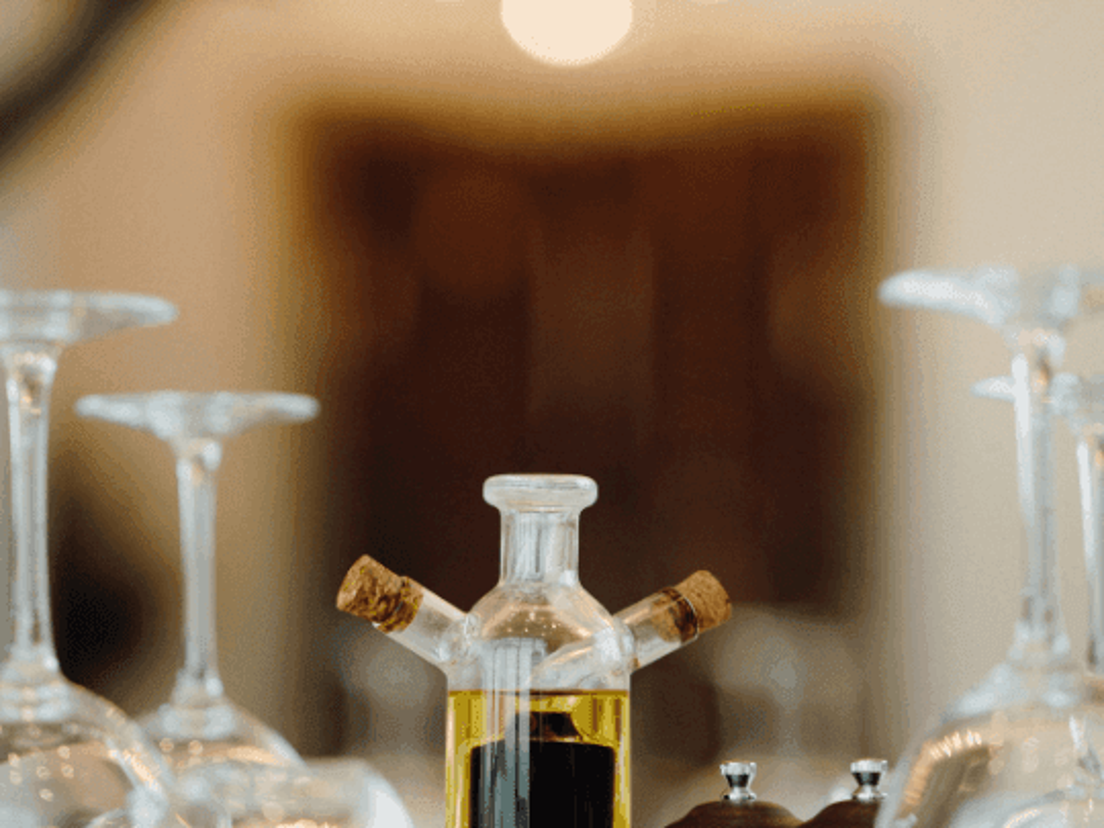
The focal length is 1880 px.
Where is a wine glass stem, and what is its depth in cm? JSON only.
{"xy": [1039, 512], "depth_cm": 52.3}
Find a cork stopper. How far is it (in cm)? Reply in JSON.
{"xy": [379, 595], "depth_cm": 57.4}
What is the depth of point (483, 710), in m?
0.573
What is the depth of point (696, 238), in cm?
84.6
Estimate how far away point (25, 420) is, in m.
0.578
